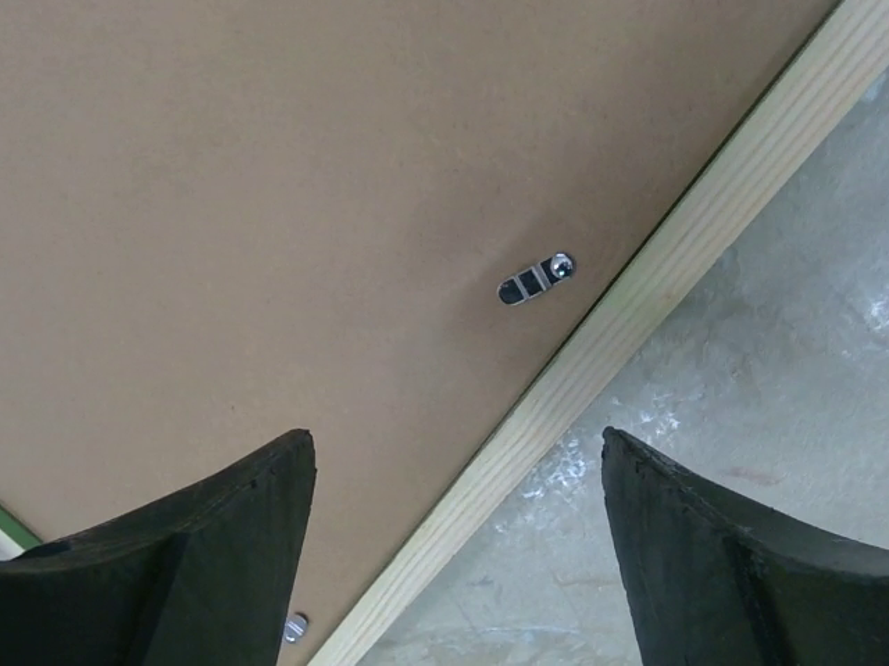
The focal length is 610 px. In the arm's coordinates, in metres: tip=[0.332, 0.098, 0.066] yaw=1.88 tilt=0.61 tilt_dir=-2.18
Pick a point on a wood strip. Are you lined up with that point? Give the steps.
Wood strip: pixel (867, 31)
Where the gripper would land, going straight down: (520, 373)
Error right in the image ≈ 0.077 m
Error up in the image ≈ 0.094 m
Image right, in the arm's axes = (cos(yaw), sin(yaw)) = (cos(1.88), sin(1.88)) = (-0.304, 0.953)
Image up, in the arm's axes = (-sin(yaw), cos(yaw)) = (-0.953, -0.304)
Move = error right · image right + error up · image up = 0.077 · (-0.304, 0.953) + 0.094 · (-0.953, -0.304) = (-0.113, 0.045) m
New position = tip + move = (0.332, 0.098) + (-0.113, 0.045) = (0.219, 0.143) m
Distance to move = √((-0.113)² + 0.045²) = 0.122 m
Lined up (within 0.02 m)? 0.122 ≥ 0.02, so no
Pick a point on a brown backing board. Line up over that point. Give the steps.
Brown backing board: pixel (213, 197)
Where the gripper would land, going straight down: (520, 373)
Error right in the image ≈ -0.113 m
Error up in the image ≈ 0.051 m
Image right, in the arm's axes = (cos(yaw), sin(yaw)) = (cos(1.88), sin(1.88)) = (-0.304, 0.953)
Image up, in the arm's axes = (-sin(yaw), cos(yaw)) = (-0.953, -0.304)
Move = error right · image right + error up · image up = -0.113 · (-0.304, 0.953) + 0.051 · (-0.953, -0.304) = (-0.014, -0.123) m
New position = tip + move = (0.332, 0.098) + (-0.014, -0.123) = (0.318, -0.025) m
Distance to move = √((-0.014)² + (-0.123)²) = 0.124 m
Lined up before the move (within 0.02 m)? 0.124 ≥ 0.02, so no
